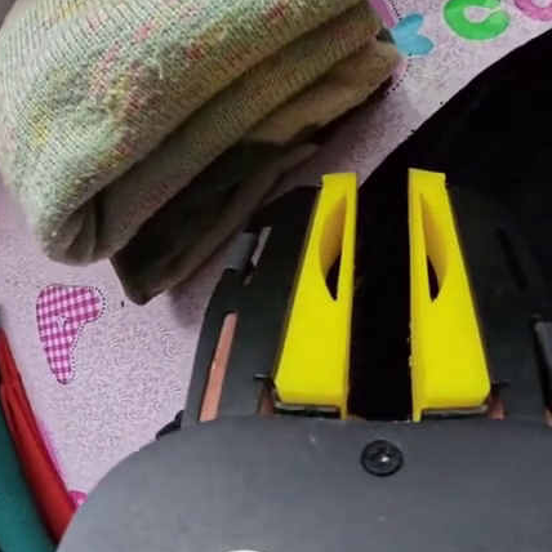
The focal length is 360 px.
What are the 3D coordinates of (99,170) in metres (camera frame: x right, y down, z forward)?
(-0.072, -0.037, 0.136)

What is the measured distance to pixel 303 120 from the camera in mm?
164

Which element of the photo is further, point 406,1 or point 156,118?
point 406,1

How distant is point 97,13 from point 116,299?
195 mm

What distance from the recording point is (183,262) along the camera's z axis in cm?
21.8

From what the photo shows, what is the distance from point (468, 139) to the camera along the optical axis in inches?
5.79

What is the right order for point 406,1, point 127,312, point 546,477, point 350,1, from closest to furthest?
point 546,477 < point 350,1 < point 406,1 < point 127,312

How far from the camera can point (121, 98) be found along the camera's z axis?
12.3 centimetres

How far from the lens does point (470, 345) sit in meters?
0.07

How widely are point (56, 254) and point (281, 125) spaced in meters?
0.12

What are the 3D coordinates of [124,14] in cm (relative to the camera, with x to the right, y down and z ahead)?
(-6.7, -9.5, 11.5)

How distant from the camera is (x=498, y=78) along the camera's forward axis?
141 mm

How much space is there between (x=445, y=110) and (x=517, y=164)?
0.161ft

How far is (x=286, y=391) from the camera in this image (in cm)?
7.1

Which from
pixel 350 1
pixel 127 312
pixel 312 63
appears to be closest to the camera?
pixel 350 1

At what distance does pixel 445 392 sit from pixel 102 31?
16.3 centimetres

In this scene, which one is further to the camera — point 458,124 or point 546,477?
point 458,124

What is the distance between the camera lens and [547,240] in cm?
13.3

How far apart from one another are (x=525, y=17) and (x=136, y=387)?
0.36 meters

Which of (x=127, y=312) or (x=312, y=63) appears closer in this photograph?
(x=312, y=63)

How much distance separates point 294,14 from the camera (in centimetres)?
11.2

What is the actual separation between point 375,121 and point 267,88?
0.252 feet

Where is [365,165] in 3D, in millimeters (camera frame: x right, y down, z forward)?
(49, -60, 190)
